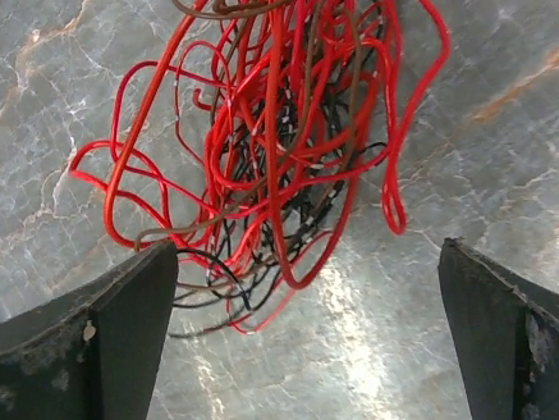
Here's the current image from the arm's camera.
(1) Determine whether point (x=205, y=131) or point (x=365, y=83) is closer to the camera.
Solution: point (x=365, y=83)
(2) Camera distance of point (x=221, y=286), in centimeters?
Solution: roughly 23.5 cm
(3) Point (x=302, y=261) — depth, in centimeters?
Solution: roughly 22.6 cm
(4) is point (x=291, y=293) closer than 10 cm to the camera
Solution: no
(5) From the camera, how far is point (x=18, y=178), in centimeters?
Solution: roughly 28.8 cm
